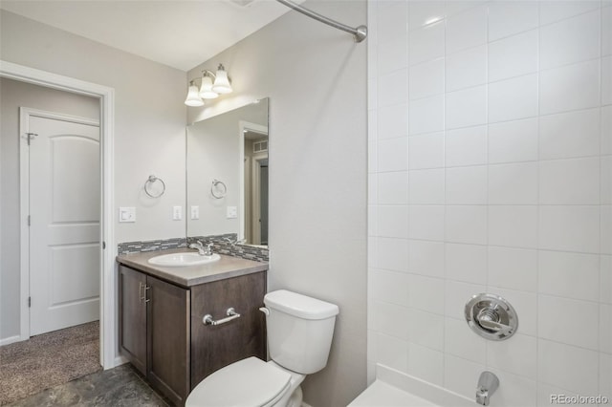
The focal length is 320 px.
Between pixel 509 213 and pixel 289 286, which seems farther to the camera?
pixel 289 286

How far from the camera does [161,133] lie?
258 centimetres

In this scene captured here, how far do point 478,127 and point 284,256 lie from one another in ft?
4.05

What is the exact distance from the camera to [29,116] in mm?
2727

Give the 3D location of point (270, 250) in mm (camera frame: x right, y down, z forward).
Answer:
(-228, 301, 2008)

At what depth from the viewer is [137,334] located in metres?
2.12

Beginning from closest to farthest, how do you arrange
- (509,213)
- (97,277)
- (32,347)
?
1. (509,213)
2. (32,347)
3. (97,277)

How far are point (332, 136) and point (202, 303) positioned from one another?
1.13 meters

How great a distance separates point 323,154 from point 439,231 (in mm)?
730

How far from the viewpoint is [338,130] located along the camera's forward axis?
1.65 m

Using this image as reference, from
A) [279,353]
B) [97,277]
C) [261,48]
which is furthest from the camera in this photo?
[97,277]

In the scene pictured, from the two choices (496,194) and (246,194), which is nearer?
(496,194)

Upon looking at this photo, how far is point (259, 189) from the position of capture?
208 cm

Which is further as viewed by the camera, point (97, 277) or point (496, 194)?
point (97, 277)

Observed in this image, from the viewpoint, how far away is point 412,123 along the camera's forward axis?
1.37 meters

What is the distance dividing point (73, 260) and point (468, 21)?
3602 mm

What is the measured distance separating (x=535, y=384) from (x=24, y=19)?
3209mm

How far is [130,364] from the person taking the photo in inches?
92.7

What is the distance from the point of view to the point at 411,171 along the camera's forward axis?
1.37m

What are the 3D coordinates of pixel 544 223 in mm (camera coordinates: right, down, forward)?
(800, 66, 1060)

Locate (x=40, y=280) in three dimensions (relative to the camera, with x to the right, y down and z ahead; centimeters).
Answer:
(-237, 69, 283)

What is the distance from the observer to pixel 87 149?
3.10 m

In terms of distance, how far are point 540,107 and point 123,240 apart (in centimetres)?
260
